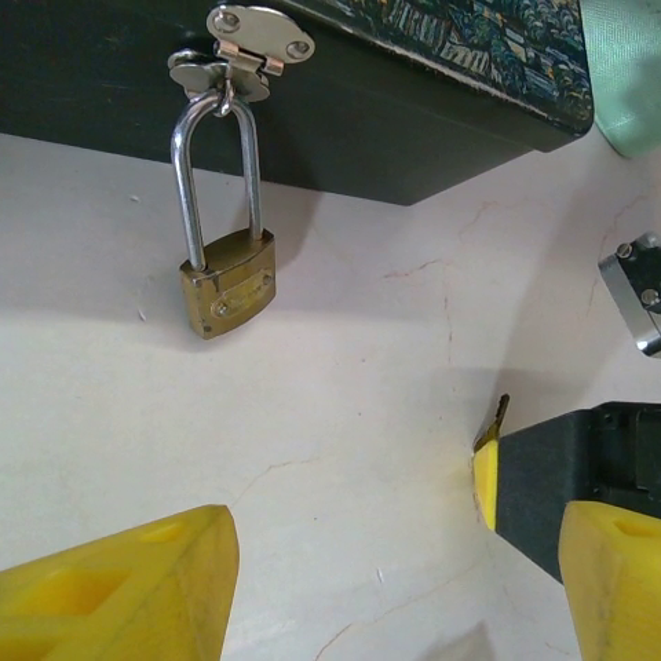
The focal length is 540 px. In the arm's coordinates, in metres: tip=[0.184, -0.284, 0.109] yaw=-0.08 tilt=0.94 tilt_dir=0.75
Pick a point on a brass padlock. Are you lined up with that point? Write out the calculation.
Brass padlock: pixel (227, 274)
Going straight down, the gripper lands at: (183, 492)
Error right in the picture: about -0.002 m
Error up in the picture: about 0.062 m
Picture right, in the arm's axes = (cos(yaw), sin(yaw)) = (cos(-0.08), sin(-0.08)) = (0.997, -0.080)
Picture up, in the arm's axes = (-sin(yaw), cos(yaw)) = (0.080, 0.997)
Move = error right * picture right + error up * picture up = -0.002 * (0.997, -0.080) + 0.062 * (0.080, 0.997) = (0.003, 0.062) m
Target = tip + move = (0.184, -0.284) + (0.003, 0.062) = (0.187, -0.222) m
Length of the move = sqrt(0.003^2 + 0.062^2) = 0.062 m
Lined up (within 0.02 m)? 0.062 >= 0.02, so no
